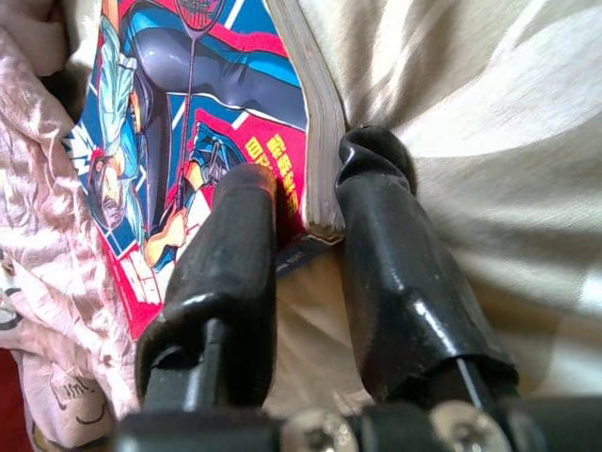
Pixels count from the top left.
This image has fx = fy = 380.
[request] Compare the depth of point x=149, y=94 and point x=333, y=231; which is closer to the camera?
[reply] Point x=333, y=231.
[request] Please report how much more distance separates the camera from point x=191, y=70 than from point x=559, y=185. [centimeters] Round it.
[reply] ~6 cm.
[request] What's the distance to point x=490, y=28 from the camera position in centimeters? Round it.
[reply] ~7 cm.
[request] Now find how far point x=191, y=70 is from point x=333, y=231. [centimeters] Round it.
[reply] ~8 cm.
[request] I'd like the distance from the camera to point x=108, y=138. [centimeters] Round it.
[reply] ~21 cm.
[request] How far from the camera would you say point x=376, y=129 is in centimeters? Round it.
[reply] ~9 cm.
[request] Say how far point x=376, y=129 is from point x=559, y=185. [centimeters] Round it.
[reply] ~4 cm.
